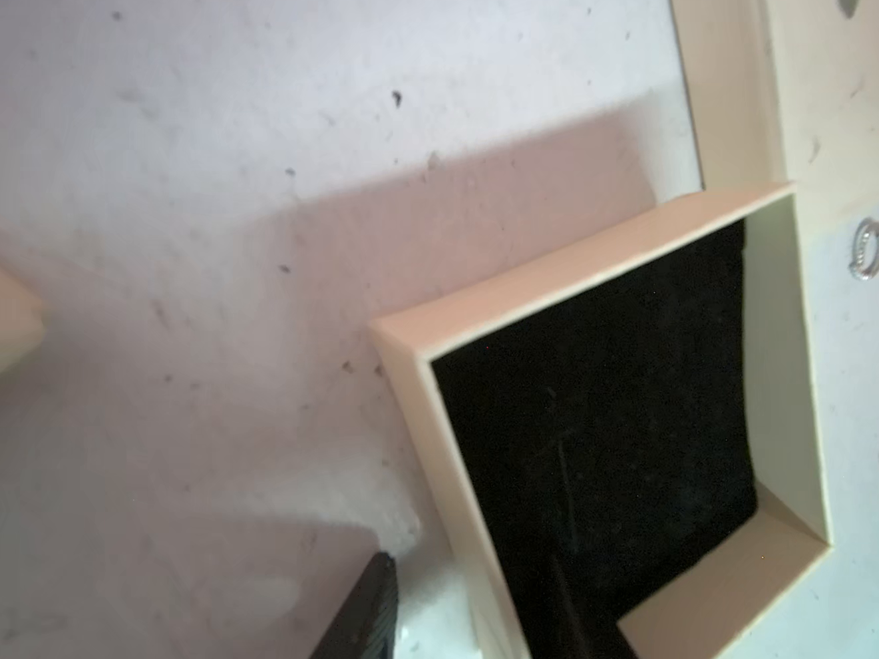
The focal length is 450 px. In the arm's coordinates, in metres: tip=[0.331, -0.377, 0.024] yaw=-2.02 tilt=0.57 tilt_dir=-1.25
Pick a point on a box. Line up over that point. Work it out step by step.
Box: pixel (704, 609)
Where the gripper would land: (469, 582)
Error right in the image ~ 0.059 m
Error up in the image ~ -0.017 m
Image right, in the arm's axes = (cos(yaw), sin(yaw)) = (cos(-2.02), sin(-2.02)) = (-0.434, -0.901)
Image up, in the arm's axes = (-sin(yaw), cos(yaw)) = (0.901, -0.434)
Move = error right * image right + error up * image up = 0.059 * (-0.434, -0.901) + (-0.017) * (0.901, -0.434) = (-0.041, -0.046) m
Goal = tip + move = (0.331, -0.377) + (-0.041, -0.046) = (0.290, -0.423) m
Distance to move = sqrt((-0.041)**2 + (-0.046)**2) = 0.062 m
Lined up before moving (within 0.02 m)? 0.062 >= 0.02, so no
